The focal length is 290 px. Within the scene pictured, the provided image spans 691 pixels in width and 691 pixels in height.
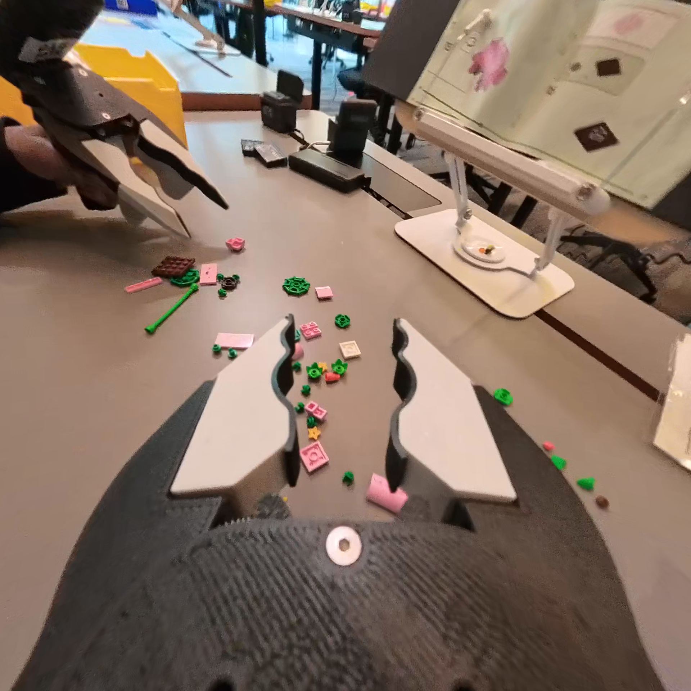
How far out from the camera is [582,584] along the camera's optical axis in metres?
0.049

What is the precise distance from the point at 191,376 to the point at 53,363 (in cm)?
10.5

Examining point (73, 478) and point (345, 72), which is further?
point (345, 72)

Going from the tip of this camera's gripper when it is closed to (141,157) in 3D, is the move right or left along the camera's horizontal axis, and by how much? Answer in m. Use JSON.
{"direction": "left", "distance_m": 0.214}

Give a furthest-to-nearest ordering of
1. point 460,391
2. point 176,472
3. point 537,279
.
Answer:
1. point 537,279
2. point 460,391
3. point 176,472

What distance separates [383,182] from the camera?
0.540 m

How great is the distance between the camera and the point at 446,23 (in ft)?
0.980

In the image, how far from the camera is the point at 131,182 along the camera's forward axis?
26.1cm

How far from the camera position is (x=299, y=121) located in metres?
0.700

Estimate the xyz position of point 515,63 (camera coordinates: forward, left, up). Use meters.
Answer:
(0.251, -0.147, 0.244)

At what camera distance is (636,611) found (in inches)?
6.89

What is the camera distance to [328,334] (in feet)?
0.936

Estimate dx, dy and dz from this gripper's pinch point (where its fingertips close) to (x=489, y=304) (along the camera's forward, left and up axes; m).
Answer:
(0.190, -0.171, 0.034)

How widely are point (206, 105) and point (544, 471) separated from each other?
2.959 ft

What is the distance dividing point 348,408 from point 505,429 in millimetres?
168

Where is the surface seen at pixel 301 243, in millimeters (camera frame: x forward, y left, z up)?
(377, 58, 133)

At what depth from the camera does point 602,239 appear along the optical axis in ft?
5.868

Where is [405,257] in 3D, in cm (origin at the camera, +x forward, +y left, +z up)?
(39.0, -8.1, 11.8)

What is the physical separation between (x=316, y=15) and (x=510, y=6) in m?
2.574

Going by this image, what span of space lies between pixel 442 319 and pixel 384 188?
328 millimetres

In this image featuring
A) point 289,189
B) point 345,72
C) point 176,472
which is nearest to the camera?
point 176,472

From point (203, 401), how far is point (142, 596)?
4.7 cm

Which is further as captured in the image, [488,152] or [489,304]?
[489,304]

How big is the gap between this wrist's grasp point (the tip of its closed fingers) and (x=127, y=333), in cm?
21.6

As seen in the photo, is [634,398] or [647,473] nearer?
[647,473]

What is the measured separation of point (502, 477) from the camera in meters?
0.065

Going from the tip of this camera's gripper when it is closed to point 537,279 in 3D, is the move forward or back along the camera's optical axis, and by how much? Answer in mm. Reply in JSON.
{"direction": "forward", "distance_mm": 238}
